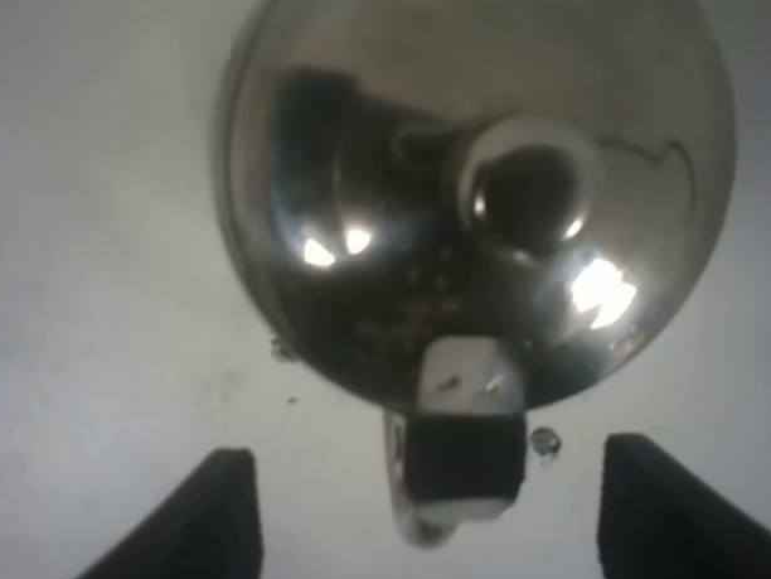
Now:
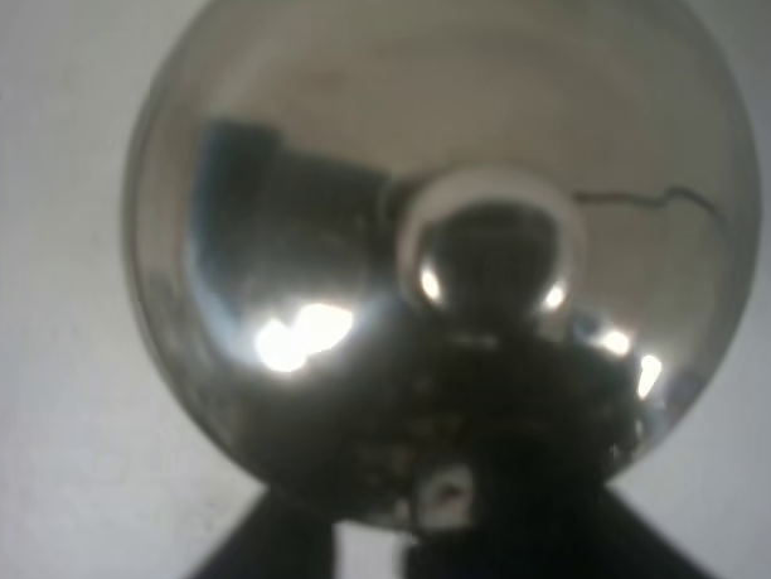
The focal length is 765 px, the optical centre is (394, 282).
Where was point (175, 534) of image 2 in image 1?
[188, 404]
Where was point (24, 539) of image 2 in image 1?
[45, 405]
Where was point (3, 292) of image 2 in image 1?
[28, 170]
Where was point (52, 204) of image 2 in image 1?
[76, 88]
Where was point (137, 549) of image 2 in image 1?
[152, 417]
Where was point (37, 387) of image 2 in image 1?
[60, 263]
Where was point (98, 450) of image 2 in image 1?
[117, 324]
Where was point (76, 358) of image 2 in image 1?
[97, 236]
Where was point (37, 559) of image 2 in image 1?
[57, 424]
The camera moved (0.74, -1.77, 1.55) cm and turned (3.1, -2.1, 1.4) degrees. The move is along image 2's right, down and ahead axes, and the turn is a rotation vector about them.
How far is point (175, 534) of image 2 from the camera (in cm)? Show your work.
Match in image 1: (188, 404)
Lens distortion: small
With the camera's turn undone = (188, 404) rotated by (-3.1, 2.1, -1.4) degrees = (219, 450)
Shift in y = 450 - 534 = -84 px
Pixels from centre = 450 - 282 = 168 px
Depth = (focal length × move down - pixels from centre × move ahead) / shift = (765 × (-1.77) - 168 × 1.55) / (-84) = (-1354.05 - 260.4) / (-84) = -1614.45 / (-84) = 19.2 cm
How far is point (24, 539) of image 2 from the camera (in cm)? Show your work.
Match in image 1: (45, 405)
Lens distortion: small
With the camera's turn undone = (45, 405) rotated by (-3.1, 2.1, -1.4) degrees = (78, 454)
Shift in y = 454 - 539 = -85 px
Pixels from centre = 454 - 282 = 172 px
Depth = (focal length × move down - pixels from centre × move ahead) / shift = (765 × (-1.77) - 172 × 1.55) / (-85) = (-1354.05 - 266.6) / (-85) = -1620.65 / (-85) = 19.1 cm
